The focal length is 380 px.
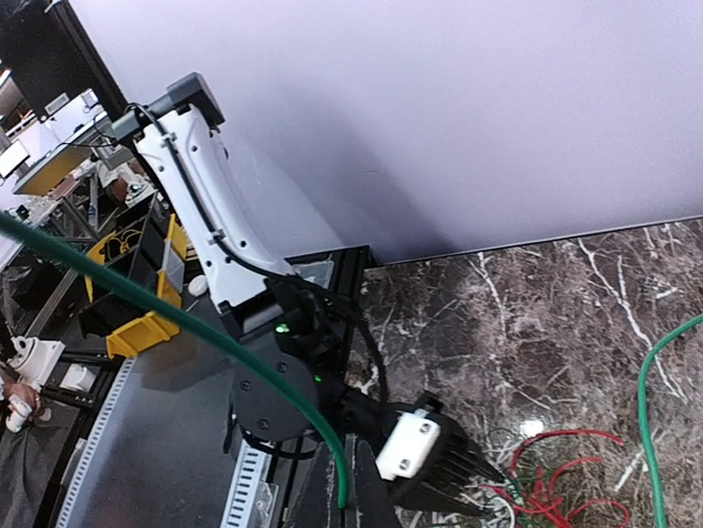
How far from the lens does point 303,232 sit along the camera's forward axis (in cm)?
67.0

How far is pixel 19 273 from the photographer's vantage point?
256.7 centimetres

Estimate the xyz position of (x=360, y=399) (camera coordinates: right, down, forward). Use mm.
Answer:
(15, 105, 283)

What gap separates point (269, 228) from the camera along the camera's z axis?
2.220 feet

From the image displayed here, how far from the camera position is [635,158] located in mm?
432

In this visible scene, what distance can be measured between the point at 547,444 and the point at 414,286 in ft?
0.984

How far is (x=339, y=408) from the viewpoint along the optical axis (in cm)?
27.7

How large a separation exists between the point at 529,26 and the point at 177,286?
0.775 m

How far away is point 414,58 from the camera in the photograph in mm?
415

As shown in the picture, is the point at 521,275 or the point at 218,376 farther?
the point at 218,376

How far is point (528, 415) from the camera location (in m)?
0.358

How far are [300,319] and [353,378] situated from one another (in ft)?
0.693

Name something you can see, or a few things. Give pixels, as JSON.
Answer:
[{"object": "green cable", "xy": [343, 481]}]

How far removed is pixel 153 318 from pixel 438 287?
0.500 meters

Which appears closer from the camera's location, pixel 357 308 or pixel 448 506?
pixel 448 506

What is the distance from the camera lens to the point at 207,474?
1.445 ft

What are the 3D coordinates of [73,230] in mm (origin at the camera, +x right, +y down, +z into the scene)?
(-2417, -314, 2795)

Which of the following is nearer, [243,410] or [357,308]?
[243,410]
